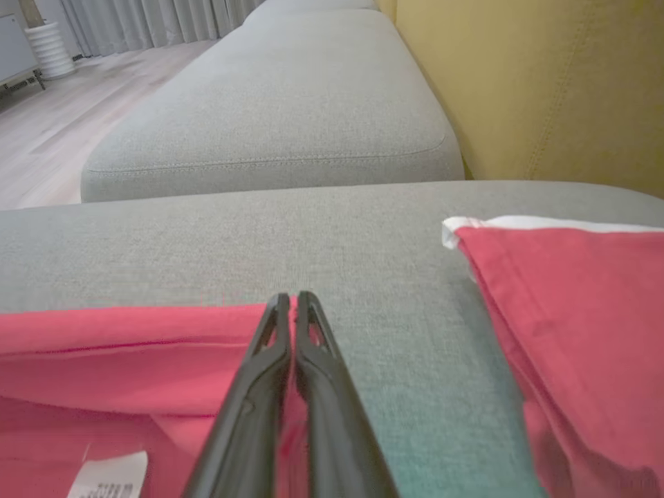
Which sits further from the lens, the spot at pixel (146, 450) or the spot at pixel (34, 57)?
The spot at pixel (34, 57)
How far is the spot at pixel (425, 187) from me, looking through this camera?
31.4 cm
Estimate the distance between the camera and the spot at pixel (85, 99).
197.0 cm
Which is farther from the spot the photo was taken from, the spot at pixel (101, 120) or the spot at pixel (603, 212)?
The spot at pixel (101, 120)
Determine whether the spot at pixel (166, 424) is located at a distance greater than 30 cm from the camera. (yes/no)
No
Distance, the spot at pixel (425, 187) to the spot at pixel (85, 99)?
246.3 cm
